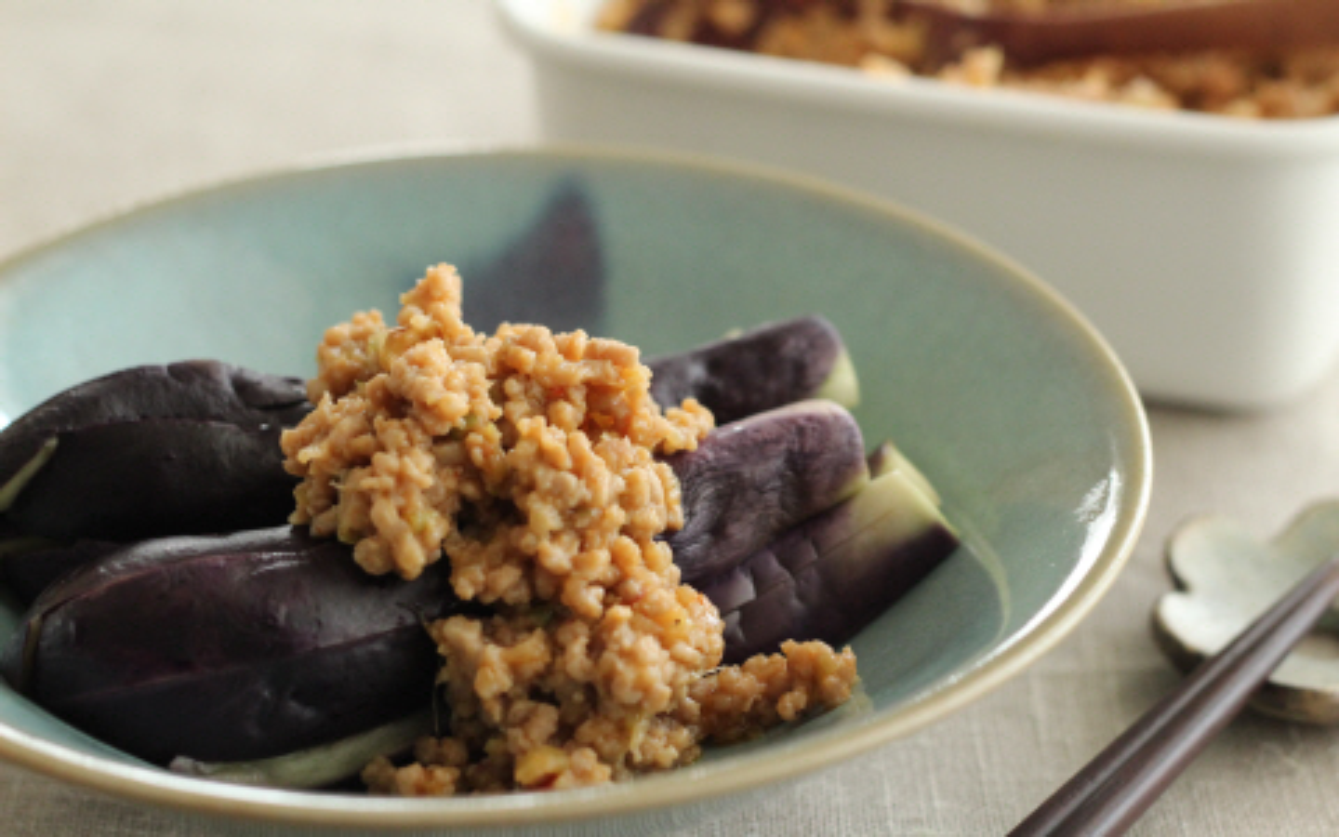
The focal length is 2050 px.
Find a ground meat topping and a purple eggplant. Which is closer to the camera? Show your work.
Ground meat topping: pixel (534, 551), depth ≈ 31.5 cm
Purple eggplant: pixel (832, 570), depth ≈ 35.5 cm
Depths: 31.5 < 35.5
Answer: ground meat topping
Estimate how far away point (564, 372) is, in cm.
32.6
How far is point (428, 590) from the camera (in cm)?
32.1
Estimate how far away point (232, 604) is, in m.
0.310
